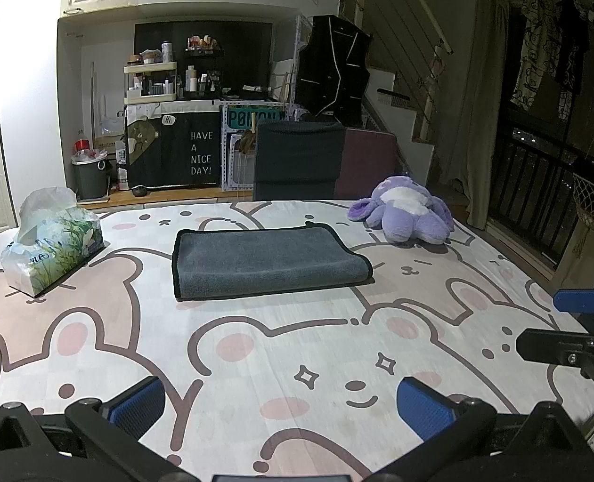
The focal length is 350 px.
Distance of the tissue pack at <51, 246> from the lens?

Estimated at 17.4 inches.

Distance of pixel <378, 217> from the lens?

Estimated at 28.8 inches.

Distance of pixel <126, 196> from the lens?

Estimated at 83.7 inches.

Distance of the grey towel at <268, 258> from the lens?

Estimated at 22.3 inches.

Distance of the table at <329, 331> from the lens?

Estimated at 17.4 inches.

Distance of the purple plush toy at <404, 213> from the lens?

Estimated at 27.0 inches.

